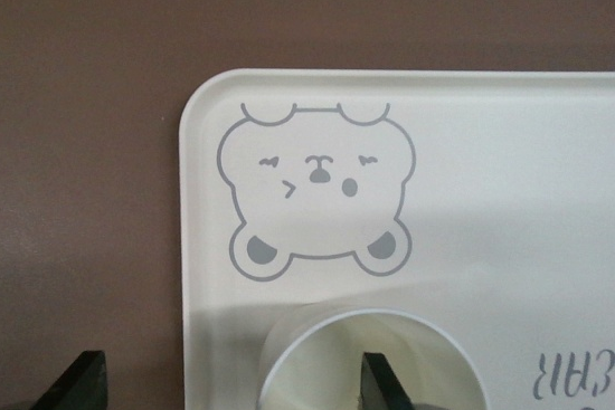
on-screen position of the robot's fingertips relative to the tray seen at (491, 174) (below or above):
below
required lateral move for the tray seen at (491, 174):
right
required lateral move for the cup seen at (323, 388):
right
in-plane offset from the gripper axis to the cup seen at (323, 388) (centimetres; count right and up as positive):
4.2, -3.0
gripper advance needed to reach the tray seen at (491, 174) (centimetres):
7.5
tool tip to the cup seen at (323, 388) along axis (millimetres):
49
